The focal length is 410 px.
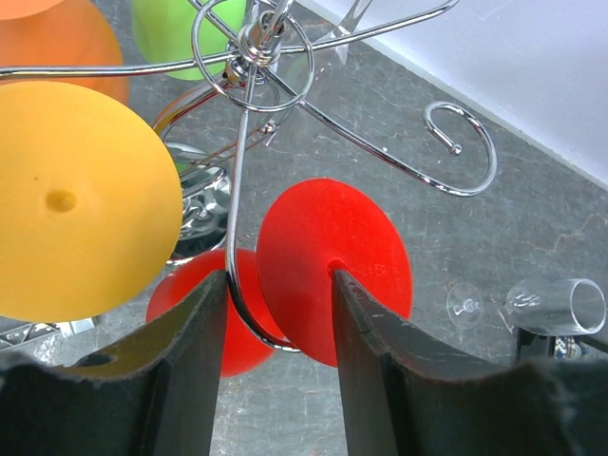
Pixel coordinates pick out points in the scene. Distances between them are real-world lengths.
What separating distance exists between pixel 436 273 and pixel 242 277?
0.487 m

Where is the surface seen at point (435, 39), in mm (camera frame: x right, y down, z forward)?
(196, -282, 619)

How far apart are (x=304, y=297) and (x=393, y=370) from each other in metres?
0.085

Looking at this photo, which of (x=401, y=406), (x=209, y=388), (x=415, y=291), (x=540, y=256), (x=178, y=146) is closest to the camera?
(x=401, y=406)

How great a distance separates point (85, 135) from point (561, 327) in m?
0.500

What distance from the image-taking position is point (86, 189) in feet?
0.420

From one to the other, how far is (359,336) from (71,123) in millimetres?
108

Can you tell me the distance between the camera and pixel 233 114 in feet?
1.686

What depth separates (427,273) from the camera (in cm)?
59.1

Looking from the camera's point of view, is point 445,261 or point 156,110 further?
point 445,261

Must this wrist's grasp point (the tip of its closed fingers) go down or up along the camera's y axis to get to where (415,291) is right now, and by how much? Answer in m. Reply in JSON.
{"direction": "down", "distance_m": 0.069}

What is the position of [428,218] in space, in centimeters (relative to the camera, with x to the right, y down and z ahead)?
(18.2, -1.5, 61.0)

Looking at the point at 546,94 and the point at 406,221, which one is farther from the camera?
the point at 546,94

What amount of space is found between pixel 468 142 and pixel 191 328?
667 mm

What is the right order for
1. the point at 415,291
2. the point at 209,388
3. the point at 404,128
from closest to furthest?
1. the point at 209,388
2. the point at 415,291
3. the point at 404,128

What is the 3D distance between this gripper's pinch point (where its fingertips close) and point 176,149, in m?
0.354

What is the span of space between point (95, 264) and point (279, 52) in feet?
0.369

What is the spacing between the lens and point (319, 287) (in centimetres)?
15.7

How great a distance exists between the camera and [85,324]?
0.380 m

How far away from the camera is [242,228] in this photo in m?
0.493

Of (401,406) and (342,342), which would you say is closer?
(401,406)

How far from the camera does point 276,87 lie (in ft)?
0.618

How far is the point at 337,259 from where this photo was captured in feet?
0.536

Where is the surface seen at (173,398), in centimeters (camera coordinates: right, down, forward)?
(-2.4, 3.1, 7.3)

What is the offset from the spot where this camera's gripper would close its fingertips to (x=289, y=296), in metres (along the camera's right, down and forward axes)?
(0.002, 0.006, 0.001)

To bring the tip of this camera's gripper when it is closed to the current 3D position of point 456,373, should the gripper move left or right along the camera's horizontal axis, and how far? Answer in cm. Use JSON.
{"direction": "right", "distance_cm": 3.1}

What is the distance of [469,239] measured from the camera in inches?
24.97
